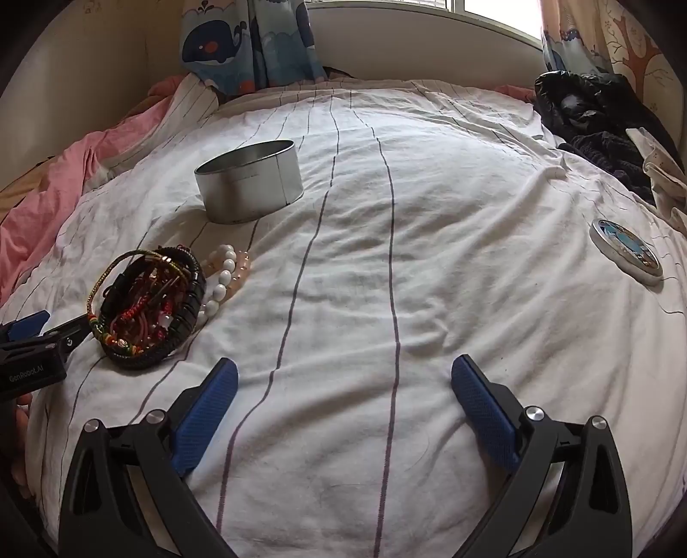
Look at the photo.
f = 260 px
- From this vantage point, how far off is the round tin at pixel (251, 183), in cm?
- ~18.6 centimeters
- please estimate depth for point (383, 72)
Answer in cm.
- ~79.2 centimeters
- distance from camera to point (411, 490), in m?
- ~0.068 meters
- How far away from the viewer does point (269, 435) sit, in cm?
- ~8.2 centimeters
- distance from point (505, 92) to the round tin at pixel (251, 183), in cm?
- ~114.0 centimeters
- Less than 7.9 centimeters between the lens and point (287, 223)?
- no
